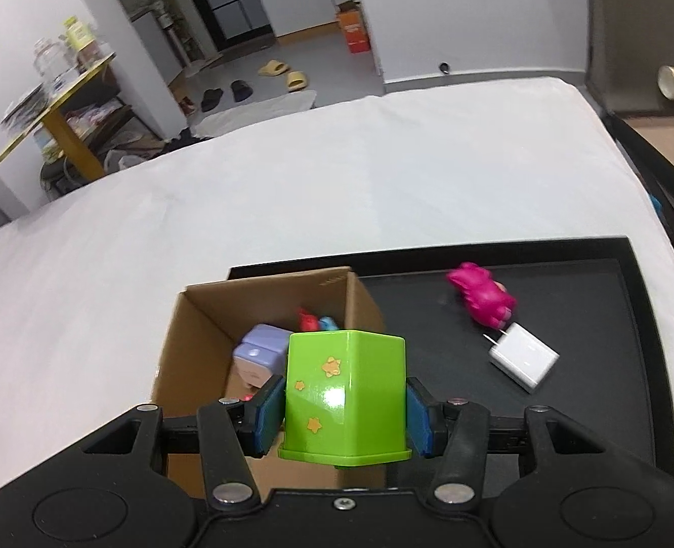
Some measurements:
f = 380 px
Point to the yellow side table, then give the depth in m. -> [55, 107], 0.71m
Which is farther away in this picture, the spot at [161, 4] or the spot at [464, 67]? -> The spot at [161, 4].
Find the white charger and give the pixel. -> [523, 357]
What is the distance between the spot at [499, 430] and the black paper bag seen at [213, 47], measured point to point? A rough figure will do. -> Not found.
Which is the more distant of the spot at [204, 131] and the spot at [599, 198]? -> The spot at [204, 131].
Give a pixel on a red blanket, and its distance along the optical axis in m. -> No red blanket in view.
